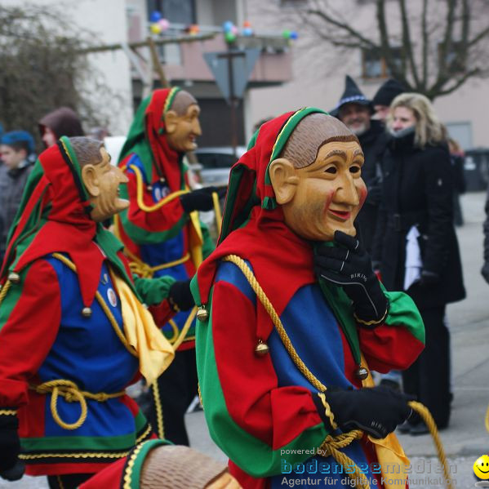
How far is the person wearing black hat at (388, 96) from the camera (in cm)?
744.1
